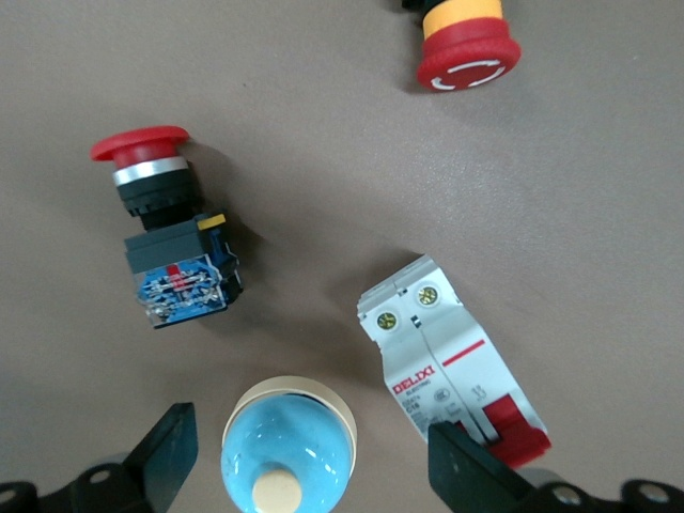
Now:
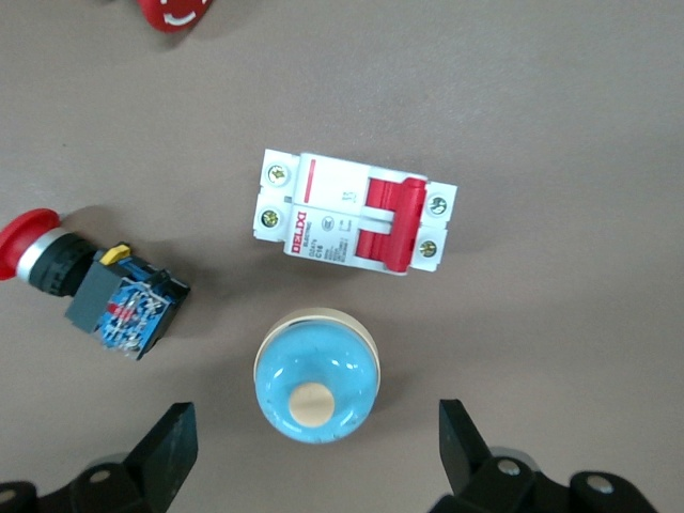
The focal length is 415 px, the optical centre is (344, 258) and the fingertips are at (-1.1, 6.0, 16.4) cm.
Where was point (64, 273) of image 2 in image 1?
[158, 206]
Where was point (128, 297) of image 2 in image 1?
[195, 272]
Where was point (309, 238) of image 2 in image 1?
[415, 392]
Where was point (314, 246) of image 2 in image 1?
[413, 401]
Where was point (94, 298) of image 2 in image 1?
[164, 250]
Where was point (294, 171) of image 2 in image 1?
[443, 306]
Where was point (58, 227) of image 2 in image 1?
[182, 155]
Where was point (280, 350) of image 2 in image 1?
[277, 412]
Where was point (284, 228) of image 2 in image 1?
[390, 337]
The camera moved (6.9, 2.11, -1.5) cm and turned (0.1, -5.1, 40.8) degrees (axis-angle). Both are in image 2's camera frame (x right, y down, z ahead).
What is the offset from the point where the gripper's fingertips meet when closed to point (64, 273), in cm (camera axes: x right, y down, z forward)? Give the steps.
Match in image 1: (158, 206)
Lens distortion: small
Corrected for the turn = (158, 206) rotated by (-0.1, 5.1, -40.8) degrees = (209, 326)
Disparity in x = 209 − 64 = 145 px
Pixels from centre = 209 − 344 = -135 px
Depth = (focal length × move right − pixels from centre × move ahead) / disparity = (415 × 6.9 − (-135) × (-1.5)) / 145 = (2863.5 − 202.5) / 145 = 2661 / 145 = 18.4 cm
Right of the camera ≈ -12.6 cm
Down from the camera ≈ 0.7 cm
From the fingertips = (right, down, depth) − fingertips = (-12.6, 0.7, 18.4) − (-1.1, 6.0, 16.4) = (-11.5, -5.3, 2.0) cm
Between the fingers? no
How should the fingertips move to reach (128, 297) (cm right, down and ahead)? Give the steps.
Match in image 1: (195, 272)
Lens distortion: small
Corrected for the turn = (195, 272) rotated by (-0.1, 5.1, -40.8) degrees = (277, 352)
Disparity in x = 277 − 128 = 149 px
Pixels from centre = 277 − 344 = -67 px
Depth = (focal length × move right − pixels from centre × move ahead) / disparity = (415 × 6.9 − (-67) × (-1.5)) / 149 = (2863.5 − 100.5) / 149 = 2763 / 149 = 18.5 cm
Right of the camera = (x − centre x) × depth / focal length = (128 − 344) × 18.5 / 415 = -9.6 cm
Down from the camera = (y − centre y) × depth / focal length = (297 − 258) × 18.5 / 415 = 1.7 cm
From the fingertips = (right, down, depth) − fingertips = (-9.6, 1.7, 18.5) − (-1.1, 6.0, 16.4) = (-8.5, -4.3, 2.1) cm
Between the fingers? no
